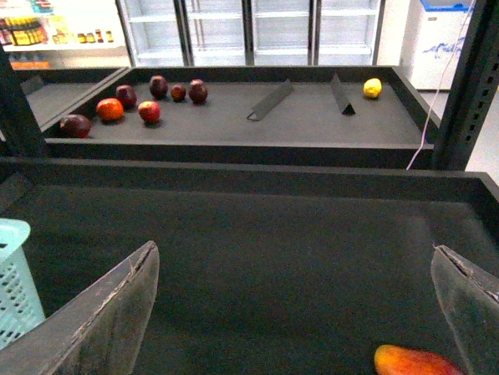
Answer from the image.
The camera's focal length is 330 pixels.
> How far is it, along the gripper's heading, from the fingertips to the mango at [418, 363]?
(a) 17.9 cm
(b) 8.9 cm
a
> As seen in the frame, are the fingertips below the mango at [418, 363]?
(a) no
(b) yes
a
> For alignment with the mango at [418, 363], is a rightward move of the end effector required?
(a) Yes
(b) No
a
